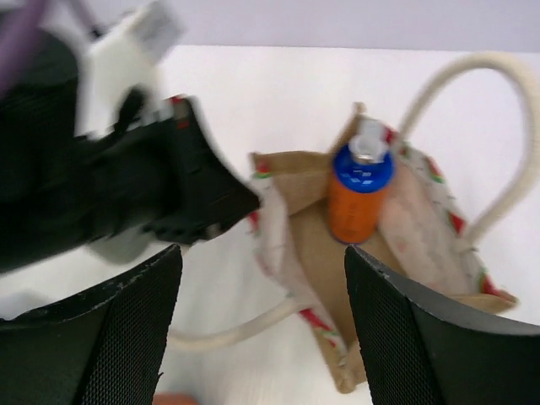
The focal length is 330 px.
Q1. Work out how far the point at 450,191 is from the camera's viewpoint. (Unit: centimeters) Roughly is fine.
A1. Approximately 43 centimeters

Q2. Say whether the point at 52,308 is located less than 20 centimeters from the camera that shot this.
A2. Yes

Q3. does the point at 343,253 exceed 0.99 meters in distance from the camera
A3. No

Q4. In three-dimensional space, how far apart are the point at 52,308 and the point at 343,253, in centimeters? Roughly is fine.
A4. Approximately 35 centimeters

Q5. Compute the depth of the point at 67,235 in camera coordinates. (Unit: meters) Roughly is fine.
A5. Approximately 0.17 meters

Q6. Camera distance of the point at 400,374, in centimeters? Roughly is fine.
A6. Approximately 9 centimeters

